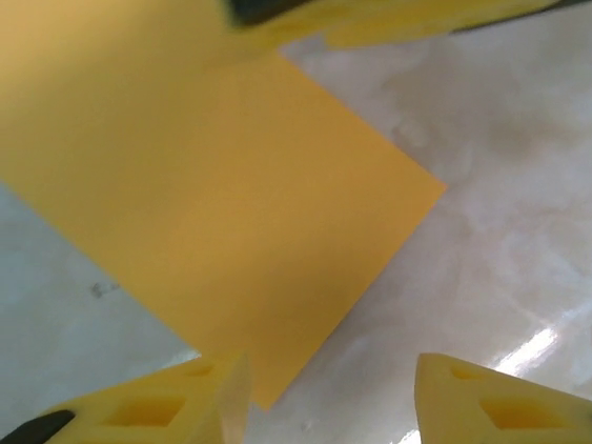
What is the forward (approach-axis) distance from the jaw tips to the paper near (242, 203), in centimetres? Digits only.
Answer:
6.2
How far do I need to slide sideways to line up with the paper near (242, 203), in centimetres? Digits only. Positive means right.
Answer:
-3.2
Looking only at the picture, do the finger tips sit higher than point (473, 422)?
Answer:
yes
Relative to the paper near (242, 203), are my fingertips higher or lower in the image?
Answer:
lower
